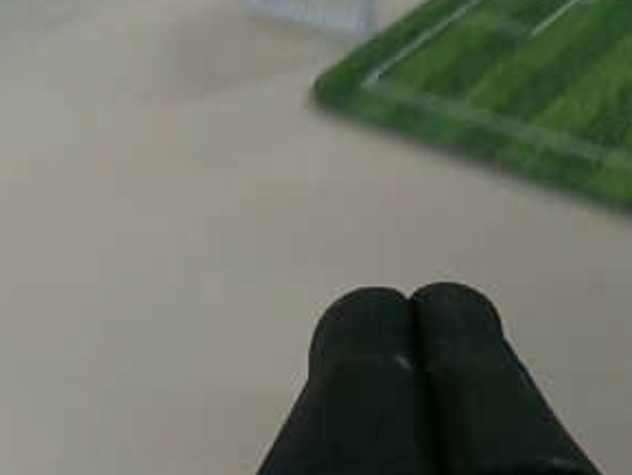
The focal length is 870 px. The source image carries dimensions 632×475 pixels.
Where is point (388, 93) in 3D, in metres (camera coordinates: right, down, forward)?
(0.023, -0.045, 0.270)

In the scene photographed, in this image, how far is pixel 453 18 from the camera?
0.990 ft

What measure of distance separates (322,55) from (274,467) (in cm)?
24.6

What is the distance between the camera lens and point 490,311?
3.59 inches

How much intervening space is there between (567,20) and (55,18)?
0.712ft

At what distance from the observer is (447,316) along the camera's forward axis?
88 mm

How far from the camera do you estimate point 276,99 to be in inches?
11.10

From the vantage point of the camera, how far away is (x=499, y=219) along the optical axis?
0.697 feet

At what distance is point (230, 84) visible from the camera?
29.5 cm

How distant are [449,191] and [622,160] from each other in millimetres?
45

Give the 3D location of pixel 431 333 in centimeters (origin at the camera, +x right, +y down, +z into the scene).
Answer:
(1.2, 1.0, 8.6)

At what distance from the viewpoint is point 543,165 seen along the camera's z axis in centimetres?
22.7

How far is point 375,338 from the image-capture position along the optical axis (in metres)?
0.08

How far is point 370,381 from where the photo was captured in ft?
0.24

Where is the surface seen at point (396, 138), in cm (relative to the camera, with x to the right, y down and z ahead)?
(2.3, -2.8, 25.1)
